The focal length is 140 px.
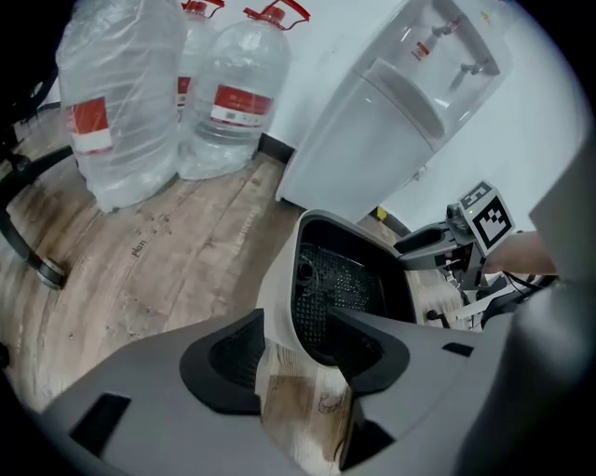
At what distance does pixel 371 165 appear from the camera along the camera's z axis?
30.8 centimetres

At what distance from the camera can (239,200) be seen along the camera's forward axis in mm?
370

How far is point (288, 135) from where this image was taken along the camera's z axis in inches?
19.00

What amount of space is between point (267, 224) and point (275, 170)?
0.274 m

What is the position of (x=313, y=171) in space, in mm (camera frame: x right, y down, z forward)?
(43, -179, 349)

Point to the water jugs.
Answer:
(233,94)

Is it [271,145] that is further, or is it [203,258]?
[271,145]

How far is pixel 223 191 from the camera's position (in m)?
0.358

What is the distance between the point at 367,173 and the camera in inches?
12.81

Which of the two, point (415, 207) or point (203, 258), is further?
point (415, 207)

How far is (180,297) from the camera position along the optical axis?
19.8cm

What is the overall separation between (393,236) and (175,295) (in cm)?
99.8

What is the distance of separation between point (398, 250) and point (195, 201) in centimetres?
46.6

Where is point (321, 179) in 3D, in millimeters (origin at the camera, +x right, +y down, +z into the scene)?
(68, -163, 365)

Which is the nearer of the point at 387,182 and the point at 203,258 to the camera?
the point at 203,258

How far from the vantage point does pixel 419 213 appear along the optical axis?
67.7 centimetres

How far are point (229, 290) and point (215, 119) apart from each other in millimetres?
428

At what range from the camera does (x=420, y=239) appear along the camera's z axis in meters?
0.212
